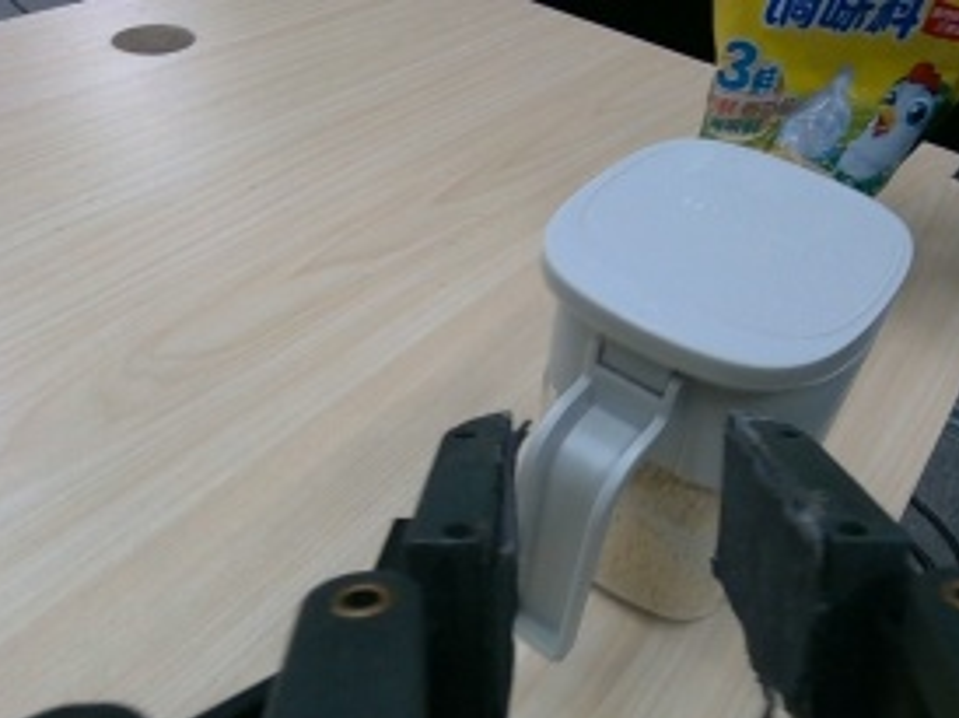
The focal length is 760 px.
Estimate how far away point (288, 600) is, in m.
0.23
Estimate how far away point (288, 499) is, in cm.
25.0
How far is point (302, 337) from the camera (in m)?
0.30
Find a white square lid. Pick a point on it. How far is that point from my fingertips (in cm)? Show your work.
Where the fingertips would meet: at (625, 471), depth ≈ 11.4 cm
White square lid: at (726, 260), depth ≈ 16.9 cm
Forward = object depth - fingertip depth = 16.9 - 11.4 = 5.5 cm
Right of the fingertips ≈ 2.7 cm
Down from the fingertips ≈ -4.3 cm
Straight-line distance = √(forward² + right² + down²) = √(5.5² + 2.7² + (-4.3)²) = 7.5 cm
